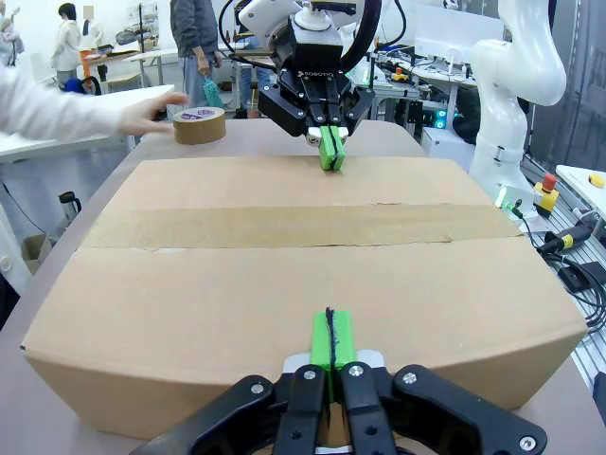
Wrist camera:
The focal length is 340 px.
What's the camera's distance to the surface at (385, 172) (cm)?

32 cm.

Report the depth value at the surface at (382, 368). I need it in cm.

11 cm.

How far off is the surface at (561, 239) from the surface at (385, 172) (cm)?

56 cm.

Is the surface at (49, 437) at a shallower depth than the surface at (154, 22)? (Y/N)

Y.

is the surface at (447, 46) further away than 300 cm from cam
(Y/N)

N.

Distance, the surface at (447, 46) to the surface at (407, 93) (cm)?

46 cm.

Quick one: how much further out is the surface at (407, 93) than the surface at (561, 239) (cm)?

134 cm.

